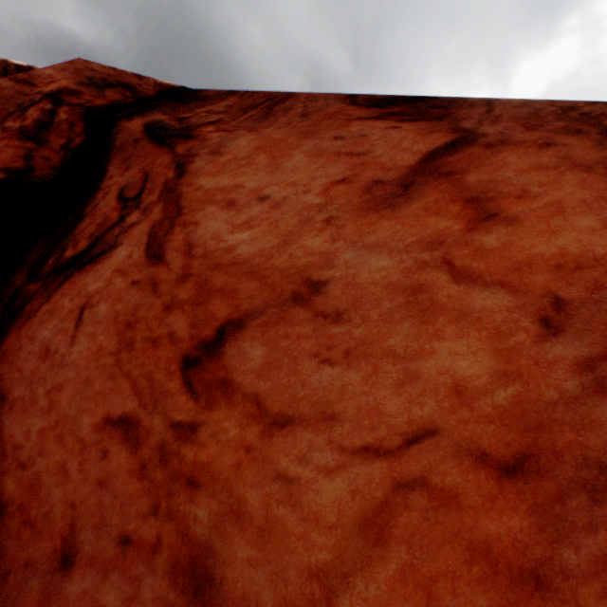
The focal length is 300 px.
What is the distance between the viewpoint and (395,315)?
2334 mm

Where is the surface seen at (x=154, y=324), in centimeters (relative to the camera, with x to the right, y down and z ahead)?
(-148, 21, 300)

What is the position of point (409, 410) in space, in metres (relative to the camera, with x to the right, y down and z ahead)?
(0.69, 0.70, 1.99)

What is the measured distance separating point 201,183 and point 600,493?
4287 mm

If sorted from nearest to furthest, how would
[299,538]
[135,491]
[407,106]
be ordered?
[299,538] < [135,491] < [407,106]

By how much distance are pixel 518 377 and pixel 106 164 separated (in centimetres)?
585

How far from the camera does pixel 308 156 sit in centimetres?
351

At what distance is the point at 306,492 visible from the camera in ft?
6.20

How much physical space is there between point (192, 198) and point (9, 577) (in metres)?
3.81

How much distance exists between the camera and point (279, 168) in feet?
11.5

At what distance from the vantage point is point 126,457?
2.50 meters

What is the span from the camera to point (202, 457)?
2.25m

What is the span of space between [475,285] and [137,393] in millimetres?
2987

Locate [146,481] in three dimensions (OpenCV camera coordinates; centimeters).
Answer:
(-121, 137, 234)

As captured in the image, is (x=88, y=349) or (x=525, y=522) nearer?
(x=525, y=522)

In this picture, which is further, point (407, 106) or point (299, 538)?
point (407, 106)

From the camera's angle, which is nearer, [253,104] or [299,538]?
[299,538]

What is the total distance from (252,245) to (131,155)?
3132mm

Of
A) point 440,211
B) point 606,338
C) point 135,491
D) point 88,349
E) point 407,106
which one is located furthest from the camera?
point 407,106

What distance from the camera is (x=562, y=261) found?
2.26 meters

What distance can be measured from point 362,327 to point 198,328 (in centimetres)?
147

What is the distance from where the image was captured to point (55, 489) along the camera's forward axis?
104 inches

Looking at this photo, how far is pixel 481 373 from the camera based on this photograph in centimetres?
201
